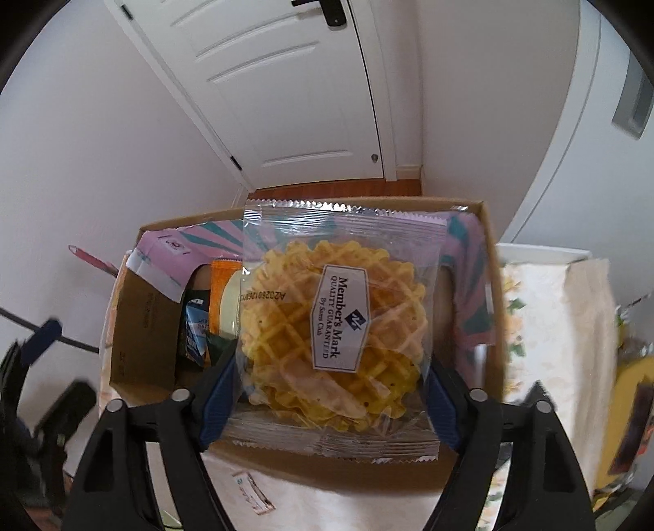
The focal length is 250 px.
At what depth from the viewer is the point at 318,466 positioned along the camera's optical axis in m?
0.11

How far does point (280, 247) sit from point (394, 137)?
1078mm

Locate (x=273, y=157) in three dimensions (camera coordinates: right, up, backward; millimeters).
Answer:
(-275, 615, -1147)

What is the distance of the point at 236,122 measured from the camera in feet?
3.04

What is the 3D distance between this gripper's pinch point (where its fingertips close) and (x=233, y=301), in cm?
11.3

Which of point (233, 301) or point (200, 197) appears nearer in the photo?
point (233, 301)

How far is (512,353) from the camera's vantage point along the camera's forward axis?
0.18m

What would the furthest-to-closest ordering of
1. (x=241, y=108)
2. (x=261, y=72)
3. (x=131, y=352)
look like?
1. (x=241, y=108)
2. (x=261, y=72)
3. (x=131, y=352)

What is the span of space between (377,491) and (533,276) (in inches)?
9.31

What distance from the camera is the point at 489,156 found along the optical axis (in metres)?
0.23

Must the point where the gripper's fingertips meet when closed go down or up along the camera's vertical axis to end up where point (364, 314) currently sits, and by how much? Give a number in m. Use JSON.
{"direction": "up", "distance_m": 0.023}

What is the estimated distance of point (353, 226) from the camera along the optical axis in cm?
11.1

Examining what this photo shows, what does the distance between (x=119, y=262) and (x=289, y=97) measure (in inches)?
35.51

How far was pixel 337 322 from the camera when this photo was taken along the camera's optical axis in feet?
0.30

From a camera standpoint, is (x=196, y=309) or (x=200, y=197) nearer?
(x=196, y=309)

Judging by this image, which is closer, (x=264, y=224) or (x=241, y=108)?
(x=264, y=224)

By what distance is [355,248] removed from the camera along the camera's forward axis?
10.4 cm

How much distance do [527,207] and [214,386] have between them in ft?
0.86

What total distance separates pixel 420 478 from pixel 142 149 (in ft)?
3.75

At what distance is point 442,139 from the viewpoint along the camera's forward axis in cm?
52.2

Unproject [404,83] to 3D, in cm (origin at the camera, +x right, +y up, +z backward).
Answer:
(28.3, 71.5, -68.0)

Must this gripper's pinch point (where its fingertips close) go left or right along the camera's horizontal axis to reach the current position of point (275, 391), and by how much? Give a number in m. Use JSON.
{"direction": "left", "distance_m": 0.021}

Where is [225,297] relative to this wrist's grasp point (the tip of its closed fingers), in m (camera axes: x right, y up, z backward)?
(-0.091, 0.021, -0.078)

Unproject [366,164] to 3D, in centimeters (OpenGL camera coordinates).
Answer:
(19.2, 56.0, -112.5)

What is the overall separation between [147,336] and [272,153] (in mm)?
1134

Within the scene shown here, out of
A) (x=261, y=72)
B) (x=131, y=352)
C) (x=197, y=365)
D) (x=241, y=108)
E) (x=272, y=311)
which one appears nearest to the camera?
(x=272, y=311)

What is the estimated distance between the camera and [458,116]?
0.34 m
